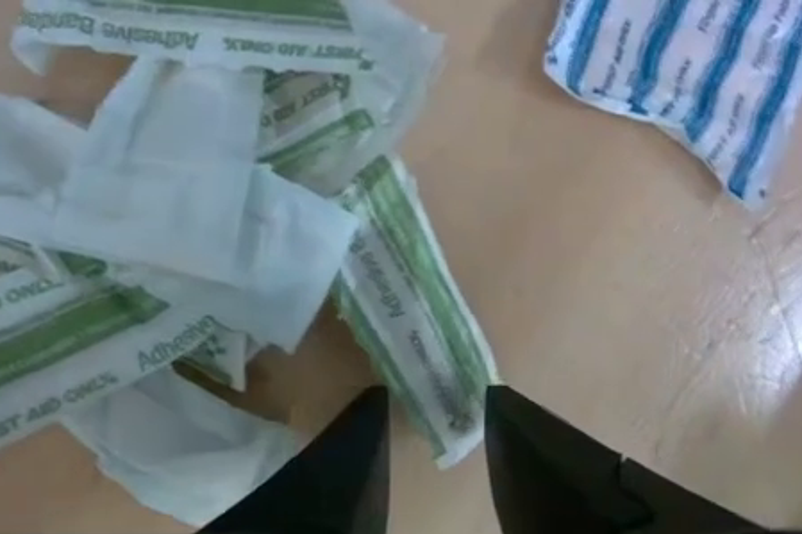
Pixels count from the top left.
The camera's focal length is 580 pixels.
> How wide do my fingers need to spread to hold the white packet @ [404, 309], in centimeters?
2.0 centimeters
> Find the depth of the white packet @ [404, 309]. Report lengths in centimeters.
10.1 centimeters
